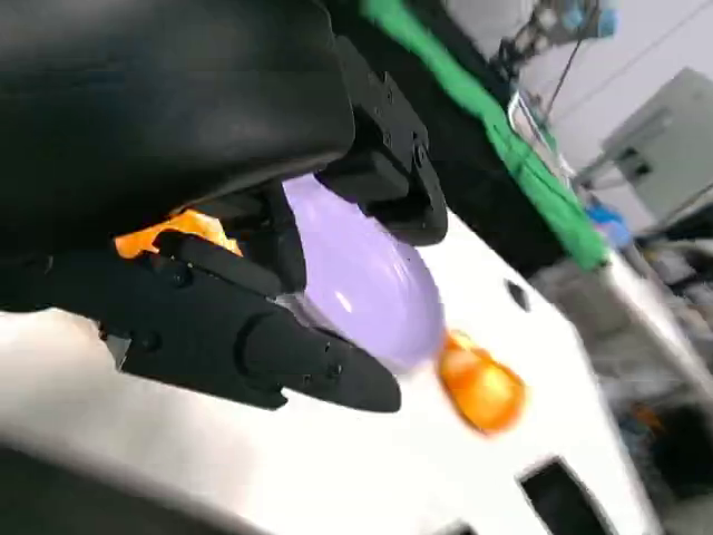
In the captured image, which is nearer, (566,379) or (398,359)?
(398,359)

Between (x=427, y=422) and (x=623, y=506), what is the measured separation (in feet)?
1.11

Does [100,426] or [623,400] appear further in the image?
[623,400]

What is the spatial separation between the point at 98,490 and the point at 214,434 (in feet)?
0.19

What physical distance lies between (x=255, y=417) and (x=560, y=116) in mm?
2153

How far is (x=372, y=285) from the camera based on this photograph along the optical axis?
416mm

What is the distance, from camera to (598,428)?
60.4cm

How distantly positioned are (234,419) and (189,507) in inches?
1.97

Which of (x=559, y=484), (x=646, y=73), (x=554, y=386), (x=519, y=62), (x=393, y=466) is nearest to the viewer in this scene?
(x=559, y=484)

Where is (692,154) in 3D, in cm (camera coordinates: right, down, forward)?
(91.7, -32.1, 120.5)

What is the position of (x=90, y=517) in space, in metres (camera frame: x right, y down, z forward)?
(-0.110, 0.101, 0.176)

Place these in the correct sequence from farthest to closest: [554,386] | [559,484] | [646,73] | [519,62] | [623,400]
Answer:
[623,400]
[646,73]
[519,62]
[554,386]
[559,484]

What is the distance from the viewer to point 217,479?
8.61 inches

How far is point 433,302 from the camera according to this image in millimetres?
440

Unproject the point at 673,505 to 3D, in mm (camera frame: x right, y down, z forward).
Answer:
(1329, 1014, 1854)

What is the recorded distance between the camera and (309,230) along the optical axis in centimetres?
39.3

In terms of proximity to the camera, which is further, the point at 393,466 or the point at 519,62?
the point at 519,62

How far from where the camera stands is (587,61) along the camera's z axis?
1.87 m

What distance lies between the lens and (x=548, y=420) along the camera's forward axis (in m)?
0.51

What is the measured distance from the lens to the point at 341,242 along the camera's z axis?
42.0 cm

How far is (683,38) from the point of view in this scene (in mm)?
1775

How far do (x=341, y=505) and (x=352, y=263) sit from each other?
0.21 metres

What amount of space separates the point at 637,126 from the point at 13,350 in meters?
1.68
